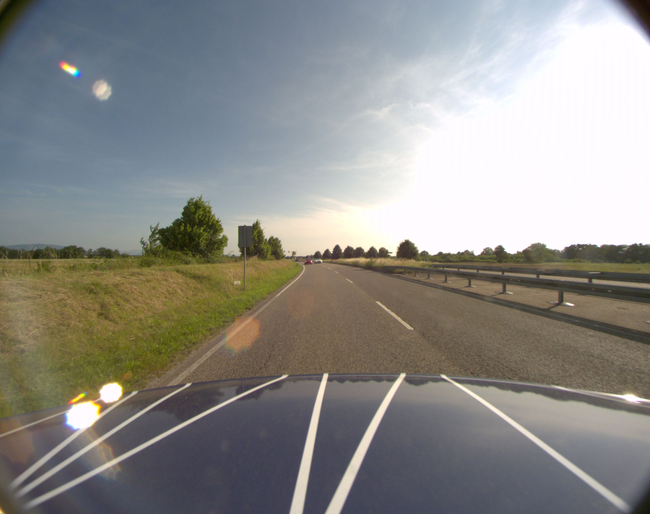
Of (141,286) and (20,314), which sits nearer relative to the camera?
(20,314)

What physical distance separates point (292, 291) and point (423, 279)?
9320mm

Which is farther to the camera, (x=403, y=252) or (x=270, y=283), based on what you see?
(x=403, y=252)

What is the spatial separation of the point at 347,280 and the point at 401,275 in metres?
5.00

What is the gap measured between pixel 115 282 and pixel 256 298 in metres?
4.10

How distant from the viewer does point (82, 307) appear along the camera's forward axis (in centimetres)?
463

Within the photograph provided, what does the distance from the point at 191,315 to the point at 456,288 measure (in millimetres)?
11141

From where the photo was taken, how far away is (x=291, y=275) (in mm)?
18868

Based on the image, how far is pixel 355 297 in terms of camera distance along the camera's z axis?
9214 millimetres

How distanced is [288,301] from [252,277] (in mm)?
5652

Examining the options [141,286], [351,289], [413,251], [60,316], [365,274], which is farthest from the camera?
[413,251]

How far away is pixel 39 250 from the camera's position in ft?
21.6

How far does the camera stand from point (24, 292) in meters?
4.32

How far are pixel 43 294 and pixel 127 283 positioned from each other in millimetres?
1916

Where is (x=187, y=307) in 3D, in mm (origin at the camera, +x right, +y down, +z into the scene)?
(-4030, 1385, 6648)

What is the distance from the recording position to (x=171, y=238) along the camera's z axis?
45.0ft

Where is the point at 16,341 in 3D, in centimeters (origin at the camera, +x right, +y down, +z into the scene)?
(-459, 120, 338)

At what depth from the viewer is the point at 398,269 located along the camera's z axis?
1871 centimetres

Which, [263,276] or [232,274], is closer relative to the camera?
[232,274]

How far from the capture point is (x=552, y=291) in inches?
252

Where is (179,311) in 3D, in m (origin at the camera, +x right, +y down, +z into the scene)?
(-3.95, 1.40, 6.16)

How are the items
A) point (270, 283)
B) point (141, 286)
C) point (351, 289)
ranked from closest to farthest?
point (141, 286)
point (351, 289)
point (270, 283)

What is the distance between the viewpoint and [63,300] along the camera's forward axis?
450 centimetres
